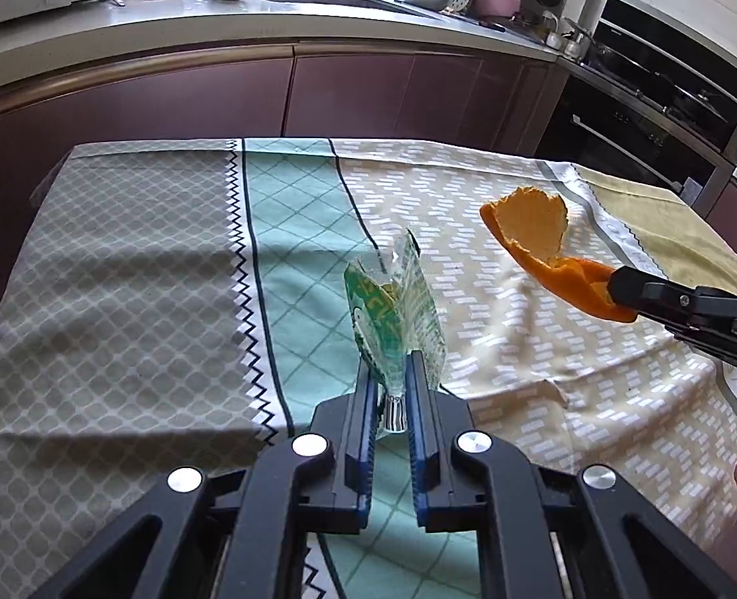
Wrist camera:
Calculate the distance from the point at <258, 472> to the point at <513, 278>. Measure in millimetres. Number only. 263
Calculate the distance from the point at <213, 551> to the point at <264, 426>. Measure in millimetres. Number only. 104
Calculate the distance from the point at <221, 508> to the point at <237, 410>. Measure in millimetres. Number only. 109
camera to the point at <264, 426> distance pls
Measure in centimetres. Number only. 16.8
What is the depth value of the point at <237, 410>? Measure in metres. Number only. 0.174
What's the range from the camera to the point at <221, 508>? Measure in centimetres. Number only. 6.9
